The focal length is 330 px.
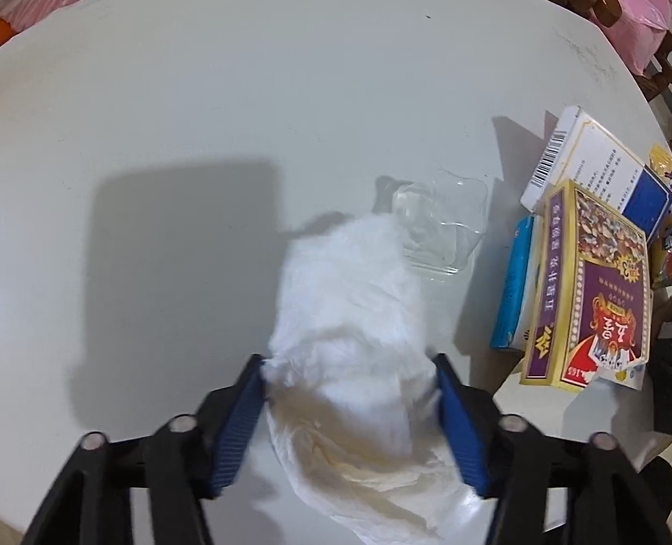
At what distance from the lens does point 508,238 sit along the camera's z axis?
14.7 cm

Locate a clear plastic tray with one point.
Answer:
[441, 222]

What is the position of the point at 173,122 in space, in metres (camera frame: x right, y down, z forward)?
(-0.085, -0.078, 0.144)

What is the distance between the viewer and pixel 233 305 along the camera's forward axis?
0.423 feet

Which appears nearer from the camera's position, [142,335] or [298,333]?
[298,333]

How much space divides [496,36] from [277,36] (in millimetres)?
168

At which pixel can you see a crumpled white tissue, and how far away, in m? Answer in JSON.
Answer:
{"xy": [352, 344], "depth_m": 0.095}

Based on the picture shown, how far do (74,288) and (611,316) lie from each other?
0.774 ft

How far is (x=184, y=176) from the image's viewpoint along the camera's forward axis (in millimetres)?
138

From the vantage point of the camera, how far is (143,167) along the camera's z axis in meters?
0.14

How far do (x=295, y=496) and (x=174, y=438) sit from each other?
7.7 centimetres

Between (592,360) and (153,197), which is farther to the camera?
(153,197)

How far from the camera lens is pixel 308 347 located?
0.319ft

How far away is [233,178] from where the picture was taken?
0.14m

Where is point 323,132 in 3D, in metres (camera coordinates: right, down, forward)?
(-0.006, -0.068, 0.149)

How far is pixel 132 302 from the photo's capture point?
0.409 feet

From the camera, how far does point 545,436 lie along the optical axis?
63 mm

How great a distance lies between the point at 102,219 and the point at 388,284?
0.450ft

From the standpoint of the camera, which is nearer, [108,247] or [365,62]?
[108,247]
